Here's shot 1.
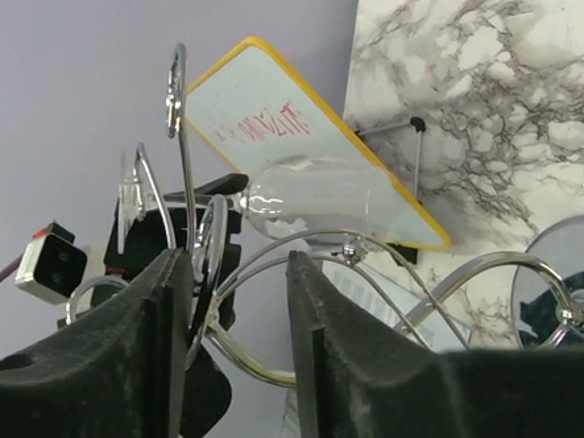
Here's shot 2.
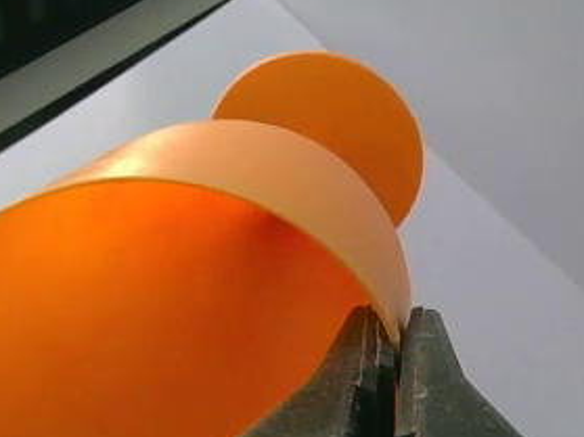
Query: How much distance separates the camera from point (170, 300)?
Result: about 19.1cm
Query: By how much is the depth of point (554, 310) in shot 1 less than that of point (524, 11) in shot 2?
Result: 36.7cm
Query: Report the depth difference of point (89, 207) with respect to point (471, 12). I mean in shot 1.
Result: about 16.1cm
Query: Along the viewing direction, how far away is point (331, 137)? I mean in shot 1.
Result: about 47.4cm
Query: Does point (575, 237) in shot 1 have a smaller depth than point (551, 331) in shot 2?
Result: yes
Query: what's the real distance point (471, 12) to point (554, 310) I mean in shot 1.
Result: about 31.5cm
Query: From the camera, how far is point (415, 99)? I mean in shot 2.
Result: about 100.7cm
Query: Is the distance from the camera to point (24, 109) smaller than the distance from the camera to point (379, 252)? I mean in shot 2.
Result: no
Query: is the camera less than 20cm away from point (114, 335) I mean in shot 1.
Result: yes
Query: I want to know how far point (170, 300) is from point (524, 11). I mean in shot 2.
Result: about 67.1cm
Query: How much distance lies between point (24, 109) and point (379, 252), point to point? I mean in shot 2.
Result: about 302.8cm
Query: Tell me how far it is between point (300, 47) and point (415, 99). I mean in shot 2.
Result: about 17.3cm
